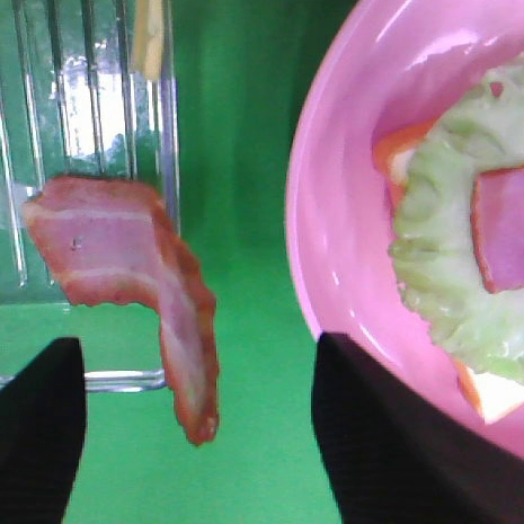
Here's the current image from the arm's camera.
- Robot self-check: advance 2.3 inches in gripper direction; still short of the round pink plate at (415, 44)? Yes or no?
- yes
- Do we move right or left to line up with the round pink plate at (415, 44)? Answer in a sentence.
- Pretty sure it's right.
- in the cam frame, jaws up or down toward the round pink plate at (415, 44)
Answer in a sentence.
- It's up.
